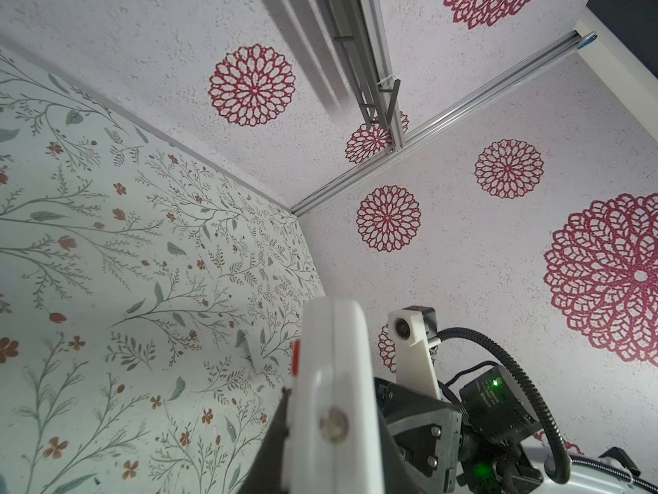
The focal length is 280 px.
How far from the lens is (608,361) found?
0.661 metres

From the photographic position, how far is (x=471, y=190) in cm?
81.7

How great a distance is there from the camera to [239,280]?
1.676 ft

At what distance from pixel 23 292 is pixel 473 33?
86.3 cm

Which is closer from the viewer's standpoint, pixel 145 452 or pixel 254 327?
pixel 145 452

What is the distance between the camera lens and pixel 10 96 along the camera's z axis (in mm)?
291

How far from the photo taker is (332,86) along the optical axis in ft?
2.009

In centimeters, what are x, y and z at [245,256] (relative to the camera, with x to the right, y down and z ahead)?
(-17.1, 1.8, 56.4)

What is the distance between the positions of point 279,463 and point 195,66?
1.845 feet

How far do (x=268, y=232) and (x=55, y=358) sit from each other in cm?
49.8

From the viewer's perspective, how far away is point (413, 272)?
849mm

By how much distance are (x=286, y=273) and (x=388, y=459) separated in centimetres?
64.2

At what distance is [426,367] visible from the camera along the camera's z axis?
0.273 meters

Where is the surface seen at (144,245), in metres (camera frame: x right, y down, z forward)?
(-0.240, -0.002, 0.360)

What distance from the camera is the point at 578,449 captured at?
0.662m

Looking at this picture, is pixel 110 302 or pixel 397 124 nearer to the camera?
pixel 110 302

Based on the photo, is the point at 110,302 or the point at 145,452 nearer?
the point at 145,452
